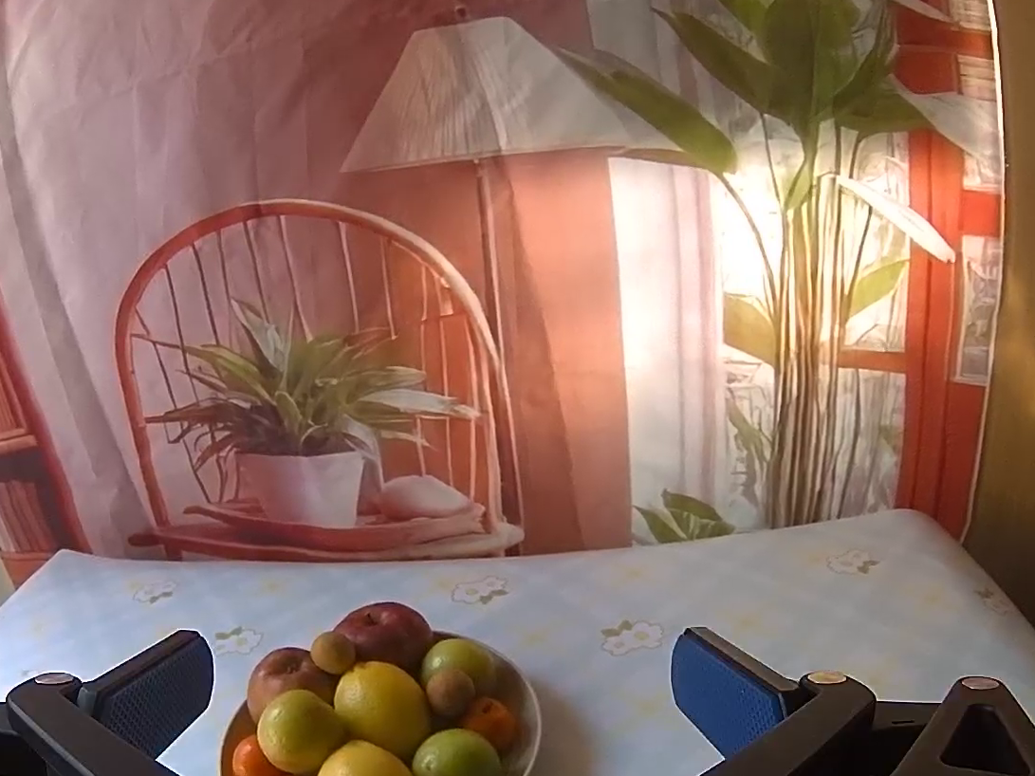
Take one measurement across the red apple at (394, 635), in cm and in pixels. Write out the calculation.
True size: about 6.0 cm
Endpoints: (340, 621), (430, 645)
Size in pixels = sqrt((430 - 340)^2 + (645 - 621)^2) = 93 px
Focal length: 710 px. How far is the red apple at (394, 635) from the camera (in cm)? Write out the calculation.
Distance from the camera = focal length * true size / size in pixels = 710 * 6.0 / 93 = 45.8 cm
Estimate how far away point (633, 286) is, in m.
0.584
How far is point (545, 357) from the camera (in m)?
0.624
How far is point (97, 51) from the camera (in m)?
0.535
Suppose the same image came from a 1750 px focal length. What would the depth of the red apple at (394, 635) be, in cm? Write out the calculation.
Distance from the camera = focal length * true size / size in pixels = 1750 * 6.0 / 93 = 112.9 cm
